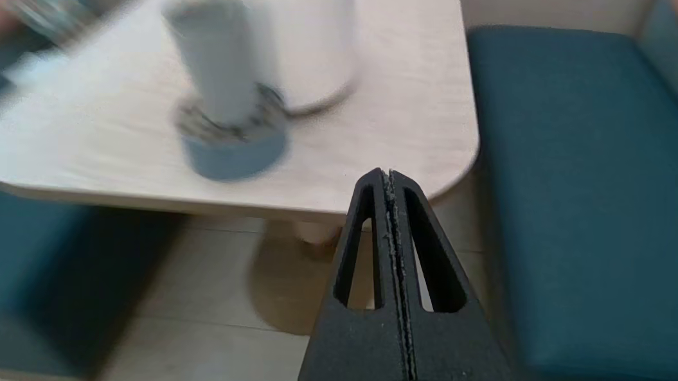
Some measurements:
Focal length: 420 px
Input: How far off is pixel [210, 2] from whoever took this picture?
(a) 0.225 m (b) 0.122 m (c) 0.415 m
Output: (c)
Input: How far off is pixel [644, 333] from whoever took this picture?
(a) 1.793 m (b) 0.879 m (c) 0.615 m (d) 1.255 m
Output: (c)
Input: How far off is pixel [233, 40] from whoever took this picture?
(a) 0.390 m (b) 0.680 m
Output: (a)
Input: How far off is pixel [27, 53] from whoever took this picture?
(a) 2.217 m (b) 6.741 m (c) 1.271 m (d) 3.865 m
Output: (c)
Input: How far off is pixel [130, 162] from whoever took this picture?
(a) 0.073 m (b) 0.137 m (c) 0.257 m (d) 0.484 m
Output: (d)
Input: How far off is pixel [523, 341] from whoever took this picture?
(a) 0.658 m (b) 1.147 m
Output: (a)
